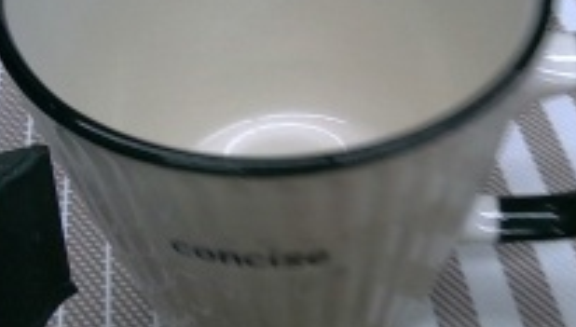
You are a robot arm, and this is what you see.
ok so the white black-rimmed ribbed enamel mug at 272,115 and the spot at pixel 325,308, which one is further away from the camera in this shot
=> the white black-rimmed ribbed enamel mug at 272,115
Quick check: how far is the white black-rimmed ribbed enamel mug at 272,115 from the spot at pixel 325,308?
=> ~7.4 cm
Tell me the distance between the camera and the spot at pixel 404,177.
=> ~9.0 cm
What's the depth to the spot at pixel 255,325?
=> ~12.3 cm
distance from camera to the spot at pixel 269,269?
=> ~10.3 cm
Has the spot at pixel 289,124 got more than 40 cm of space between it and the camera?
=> no
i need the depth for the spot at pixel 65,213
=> ~18.7 cm
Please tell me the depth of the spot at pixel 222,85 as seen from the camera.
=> ~16.8 cm
